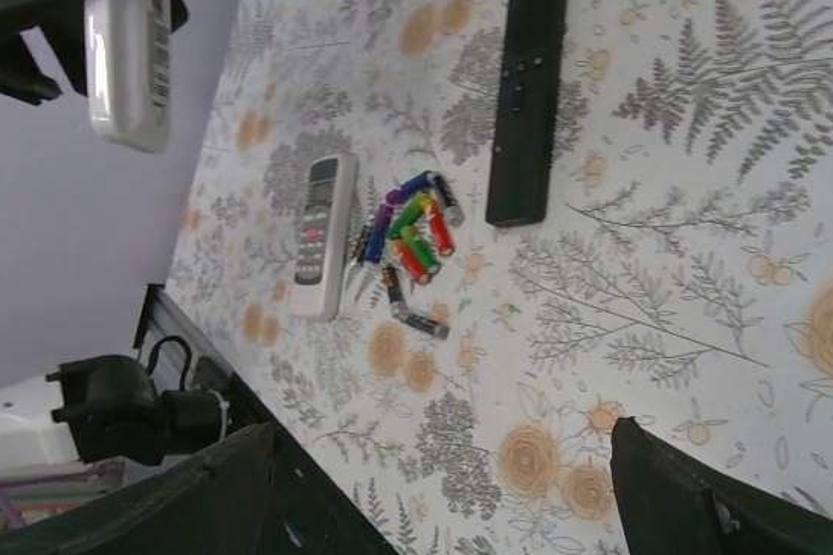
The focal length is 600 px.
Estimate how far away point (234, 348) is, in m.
0.61
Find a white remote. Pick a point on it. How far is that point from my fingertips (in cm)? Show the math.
Where the fingertips would meet: at (442, 436), depth ≈ 14.9 cm
White remote: at (322, 226), depth ≈ 47.6 cm
Forward = object depth - fingertip depth = 47.6 - 14.9 = 32.7 cm
Right of the fingertips ≈ -9.8 cm
Down from the fingertips ≈ -12.4 cm
Total distance = sqrt(forward^2 + right^2 + down^2) = sqrt(32.7^2 + (-9.8)^2 + (-12.4)^2) = 36.3 cm
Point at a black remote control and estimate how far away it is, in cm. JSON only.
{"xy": [536, 8], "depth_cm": 34.4}
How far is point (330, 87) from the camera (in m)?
0.52
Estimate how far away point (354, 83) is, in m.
0.50
